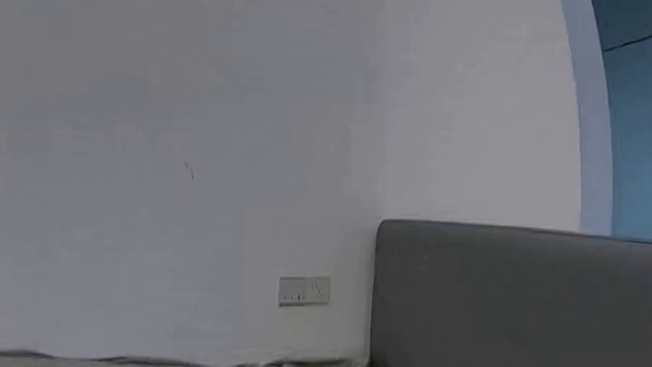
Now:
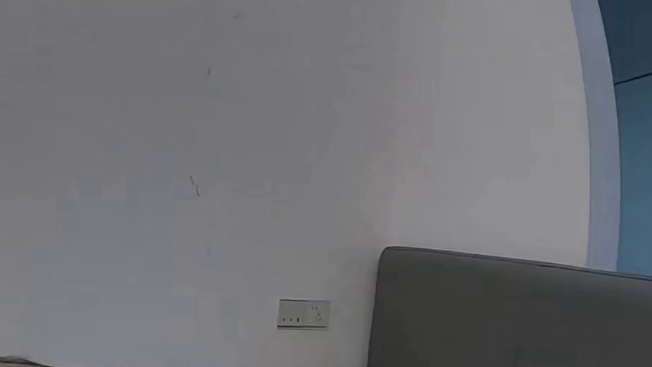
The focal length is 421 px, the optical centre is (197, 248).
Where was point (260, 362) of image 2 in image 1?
[264, 341]
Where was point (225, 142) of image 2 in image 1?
[216, 124]
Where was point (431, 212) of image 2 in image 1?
[425, 184]
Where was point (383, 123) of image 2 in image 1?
[374, 98]
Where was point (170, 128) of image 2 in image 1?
[161, 114]
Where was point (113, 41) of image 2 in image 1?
[99, 31]
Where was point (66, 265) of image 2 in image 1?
[66, 256]
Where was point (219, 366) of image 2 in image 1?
[223, 347]
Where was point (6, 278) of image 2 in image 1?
[7, 272]
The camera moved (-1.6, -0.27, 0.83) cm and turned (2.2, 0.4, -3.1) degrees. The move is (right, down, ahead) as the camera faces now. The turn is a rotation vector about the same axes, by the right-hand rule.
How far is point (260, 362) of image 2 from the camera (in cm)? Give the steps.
Match in image 1: (264, 341)
Lens distortion: small
Without the rotation = (264, 341) rotated by (-2.2, -0.4, 3.1) degrees = (256, 361)
Shift in x = 256 − 260 = -4 px, too small to triangulate
Depth by eye ≈ 139.3 cm
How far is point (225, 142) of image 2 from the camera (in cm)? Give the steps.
Match in image 1: (216, 124)
Lens distortion: small
Without the rotation = (216, 124) rotated by (-2.2, -0.4, 3.1) degrees = (219, 143)
Shift in x = 219 − 225 = -6 px, too small to triangulate
Depth by eye ≈ 134.9 cm
